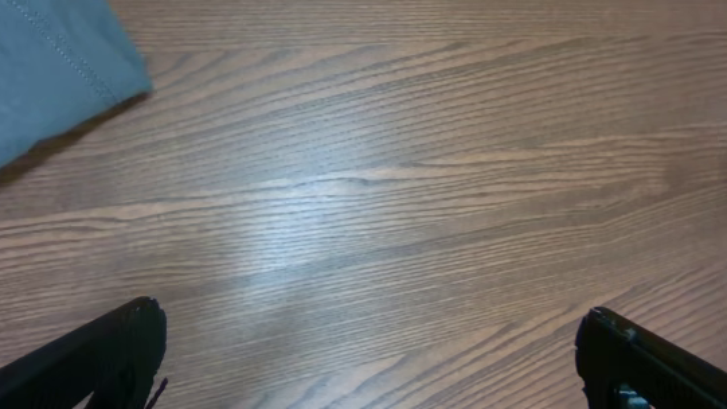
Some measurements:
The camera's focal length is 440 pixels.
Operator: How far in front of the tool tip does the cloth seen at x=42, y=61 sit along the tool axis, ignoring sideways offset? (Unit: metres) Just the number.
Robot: 0.214
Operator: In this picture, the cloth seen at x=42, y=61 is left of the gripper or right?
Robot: left
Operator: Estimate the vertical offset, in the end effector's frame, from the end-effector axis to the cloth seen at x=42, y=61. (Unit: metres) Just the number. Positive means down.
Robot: -0.010
